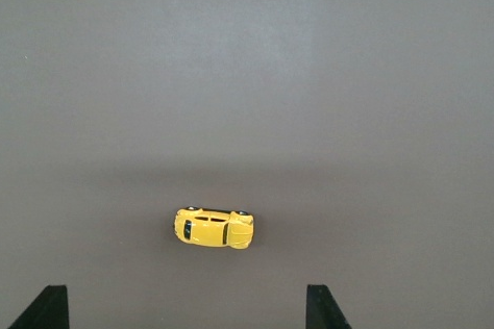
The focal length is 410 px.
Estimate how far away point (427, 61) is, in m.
0.523
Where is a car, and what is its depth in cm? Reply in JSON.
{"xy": [213, 228], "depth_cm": 52.1}
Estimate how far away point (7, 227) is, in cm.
56.8
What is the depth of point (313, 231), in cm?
55.4
